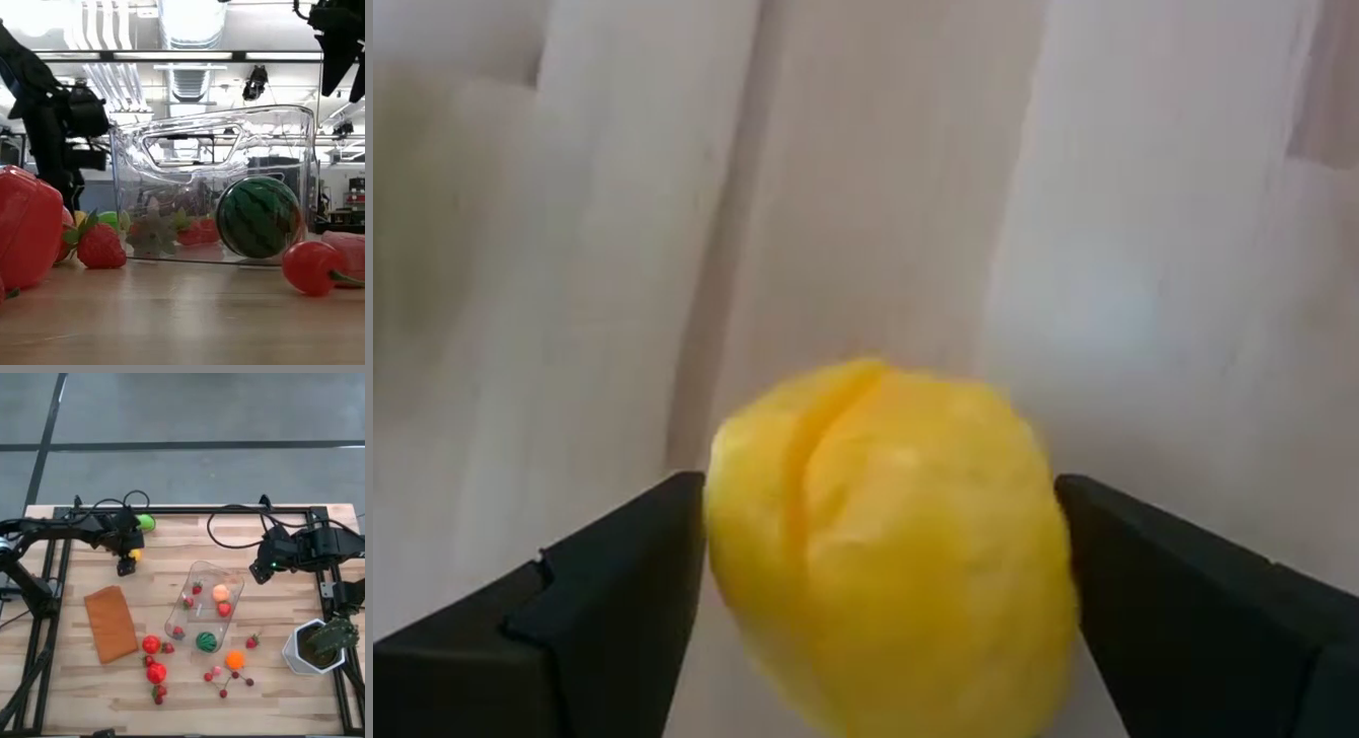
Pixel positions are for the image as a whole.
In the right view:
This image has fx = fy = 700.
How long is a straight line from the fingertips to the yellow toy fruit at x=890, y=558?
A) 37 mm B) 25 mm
B
